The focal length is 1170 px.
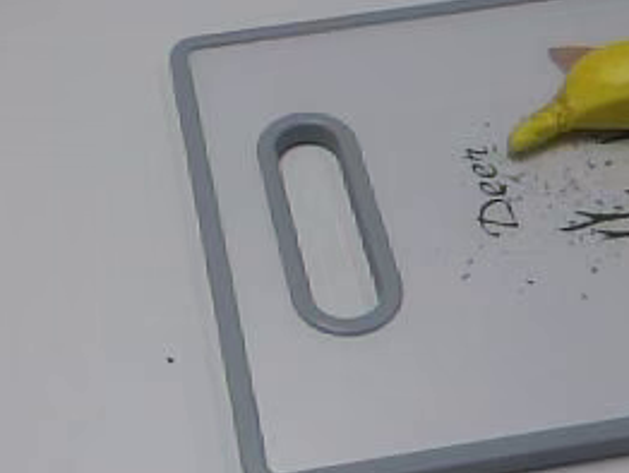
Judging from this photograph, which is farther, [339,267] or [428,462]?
[339,267]

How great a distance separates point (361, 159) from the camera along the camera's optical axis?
46.3cm

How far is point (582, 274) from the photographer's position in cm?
42.5

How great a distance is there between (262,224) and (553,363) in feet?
0.387

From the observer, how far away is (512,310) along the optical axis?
1.360ft

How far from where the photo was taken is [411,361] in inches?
15.80

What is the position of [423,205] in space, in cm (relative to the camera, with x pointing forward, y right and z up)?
(44.7, 4.1, 1.2)

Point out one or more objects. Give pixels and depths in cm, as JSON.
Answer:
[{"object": "board", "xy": [452, 452], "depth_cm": 37.8}]

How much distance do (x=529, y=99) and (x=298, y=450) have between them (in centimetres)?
18.6

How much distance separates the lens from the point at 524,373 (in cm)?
39.8

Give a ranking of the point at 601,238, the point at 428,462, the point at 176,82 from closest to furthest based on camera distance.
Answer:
the point at 428,462, the point at 601,238, the point at 176,82

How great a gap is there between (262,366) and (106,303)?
6.5cm

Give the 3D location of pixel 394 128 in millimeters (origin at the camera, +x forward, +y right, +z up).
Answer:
(474, 32, 43)

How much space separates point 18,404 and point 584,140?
238mm

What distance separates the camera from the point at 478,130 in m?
0.472

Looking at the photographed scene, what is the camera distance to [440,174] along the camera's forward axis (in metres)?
0.457

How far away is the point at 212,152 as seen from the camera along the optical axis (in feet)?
1.529

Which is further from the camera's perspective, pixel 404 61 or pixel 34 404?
pixel 404 61
